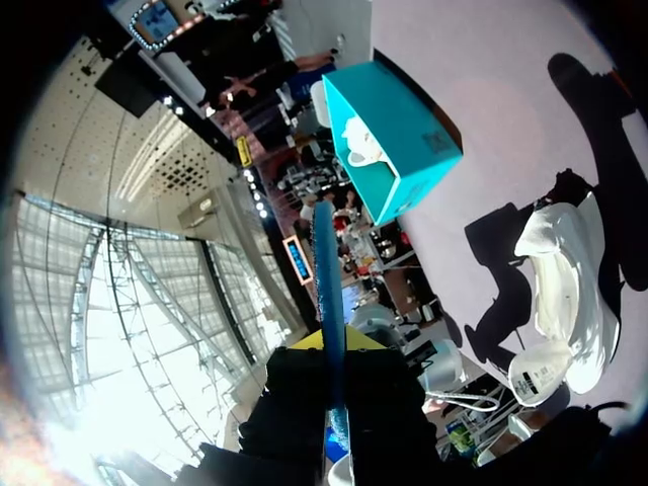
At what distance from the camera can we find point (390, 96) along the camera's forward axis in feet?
1.061

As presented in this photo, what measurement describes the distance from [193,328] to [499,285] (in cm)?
547.5

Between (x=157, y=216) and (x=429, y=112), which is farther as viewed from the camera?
(x=157, y=216)

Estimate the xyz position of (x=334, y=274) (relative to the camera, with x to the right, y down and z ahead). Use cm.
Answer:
(-0.1, 1.0, 8.5)

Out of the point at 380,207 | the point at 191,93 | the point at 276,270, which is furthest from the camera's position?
the point at 276,270

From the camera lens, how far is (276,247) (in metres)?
6.898

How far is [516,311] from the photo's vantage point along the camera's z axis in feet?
1.033

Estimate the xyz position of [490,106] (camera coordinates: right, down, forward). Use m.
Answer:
(0.207, -0.194, 0.185)

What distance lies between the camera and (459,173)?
350mm

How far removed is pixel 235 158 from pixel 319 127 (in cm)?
347.1

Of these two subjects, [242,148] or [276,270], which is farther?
[276,270]

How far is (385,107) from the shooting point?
0.320 meters

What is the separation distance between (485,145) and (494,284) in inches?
11.83

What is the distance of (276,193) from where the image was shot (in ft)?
20.072

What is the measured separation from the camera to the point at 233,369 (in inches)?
167.67

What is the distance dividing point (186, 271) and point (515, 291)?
6.092 meters

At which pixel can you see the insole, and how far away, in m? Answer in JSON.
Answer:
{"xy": [326, 285], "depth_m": 0.083}

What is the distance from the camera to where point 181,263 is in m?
4.507
